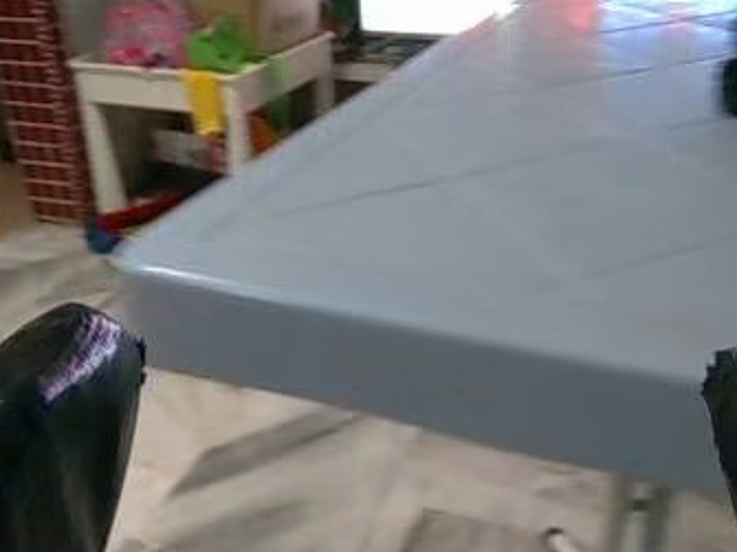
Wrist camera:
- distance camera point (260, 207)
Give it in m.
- Maybe 0.37m.
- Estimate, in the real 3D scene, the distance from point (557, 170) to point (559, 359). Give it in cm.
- approx 15cm
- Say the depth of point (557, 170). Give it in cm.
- 41cm from the camera.
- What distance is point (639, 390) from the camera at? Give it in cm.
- I'd estimate 28cm.
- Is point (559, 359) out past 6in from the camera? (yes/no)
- Yes.
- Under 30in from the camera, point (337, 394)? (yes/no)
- Yes.
